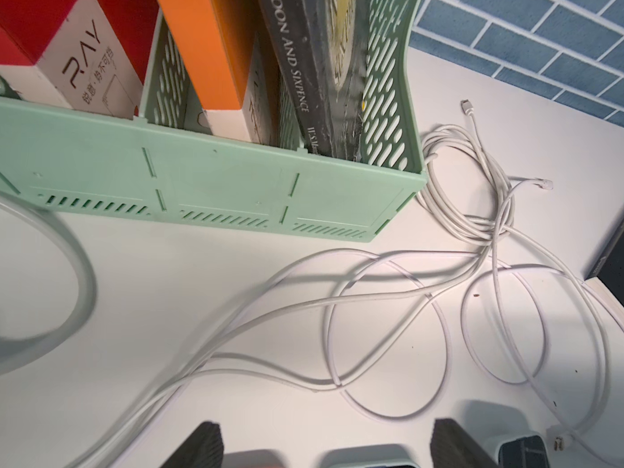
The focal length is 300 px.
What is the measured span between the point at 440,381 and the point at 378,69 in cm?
24.6

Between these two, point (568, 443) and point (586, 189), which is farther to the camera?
point (586, 189)

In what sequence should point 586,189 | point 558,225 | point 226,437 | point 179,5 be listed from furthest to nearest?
point 586,189 → point 558,225 → point 226,437 → point 179,5

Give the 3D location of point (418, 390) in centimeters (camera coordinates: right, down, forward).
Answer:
(8.2, 11.3, 22.1)

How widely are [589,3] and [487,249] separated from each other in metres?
0.349

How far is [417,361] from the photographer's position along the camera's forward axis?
0.754 ft

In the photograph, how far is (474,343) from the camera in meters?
0.249

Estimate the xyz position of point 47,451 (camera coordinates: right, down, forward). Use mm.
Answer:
(-137, 106, 159)

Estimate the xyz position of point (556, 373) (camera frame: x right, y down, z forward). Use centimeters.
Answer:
(22.6, 12.0, 25.9)

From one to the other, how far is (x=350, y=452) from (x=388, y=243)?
6.05 inches

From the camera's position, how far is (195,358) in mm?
194

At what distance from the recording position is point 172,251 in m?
0.216

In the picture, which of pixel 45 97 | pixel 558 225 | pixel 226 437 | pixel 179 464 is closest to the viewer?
pixel 179 464

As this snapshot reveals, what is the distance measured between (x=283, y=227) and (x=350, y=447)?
152 millimetres

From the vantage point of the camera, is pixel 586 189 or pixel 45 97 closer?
pixel 45 97

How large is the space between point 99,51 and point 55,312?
139mm

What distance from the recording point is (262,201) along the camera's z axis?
202 millimetres

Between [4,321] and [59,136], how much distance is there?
0.107m

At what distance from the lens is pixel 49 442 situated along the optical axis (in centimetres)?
16.1

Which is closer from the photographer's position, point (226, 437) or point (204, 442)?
point (204, 442)

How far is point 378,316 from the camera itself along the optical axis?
23.7 cm

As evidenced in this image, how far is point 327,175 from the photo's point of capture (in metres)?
0.179

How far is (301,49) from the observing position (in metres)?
0.114
